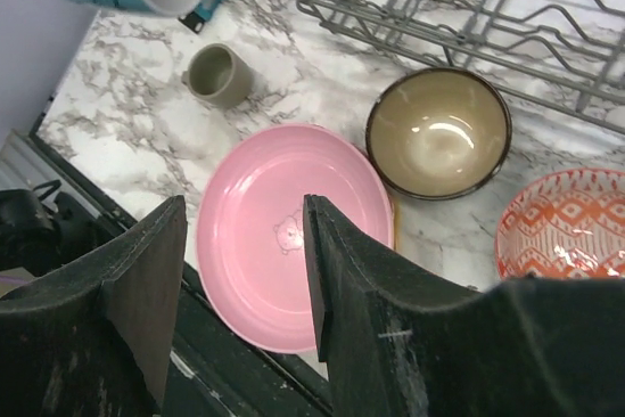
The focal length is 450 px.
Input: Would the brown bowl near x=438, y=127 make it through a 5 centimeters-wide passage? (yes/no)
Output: No.
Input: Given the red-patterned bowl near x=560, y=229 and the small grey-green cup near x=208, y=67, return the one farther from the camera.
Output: The small grey-green cup.
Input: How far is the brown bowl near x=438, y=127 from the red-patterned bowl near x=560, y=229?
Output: Approximately 12.6 centimeters.
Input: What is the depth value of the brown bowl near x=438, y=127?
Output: Approximately 40.5 centimeters.
